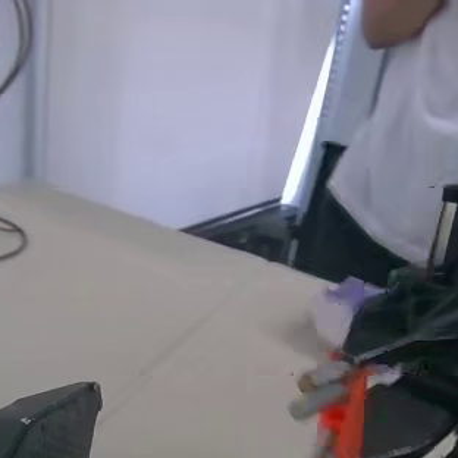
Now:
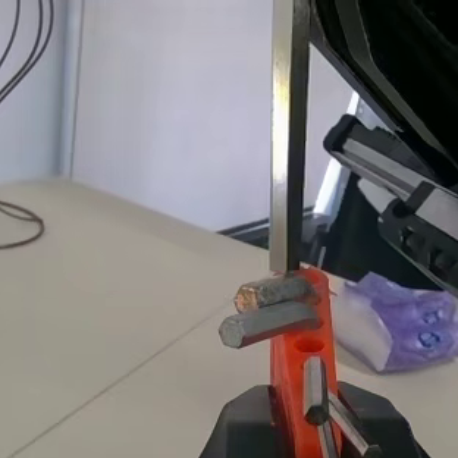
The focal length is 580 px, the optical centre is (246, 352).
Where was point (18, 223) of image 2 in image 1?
[0, 235]
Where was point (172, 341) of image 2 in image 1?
[162, 352]
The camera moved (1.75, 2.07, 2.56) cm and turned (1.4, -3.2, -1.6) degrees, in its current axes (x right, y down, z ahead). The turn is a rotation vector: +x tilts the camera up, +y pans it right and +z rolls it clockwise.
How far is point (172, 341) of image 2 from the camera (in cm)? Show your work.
Same point in image 1: (162, 352)
Lens distortion: small
With the camera's turn undone = (162, 352) rotated by (-1.4, 3.2, 1.6) degrees = (195, 364)
Disparity in x = 195 - 172 = 23 px
Pixels from centre = 195 - 246 = -51 px
Depth = (focal length × move right - pixels from centre × move ahead) / disparity = (580 × 1.75 - (-51) × 2.56) / 23 = (1015 - (-130.56)) / 23 = 1145.56 / 23 = 49.8 cm
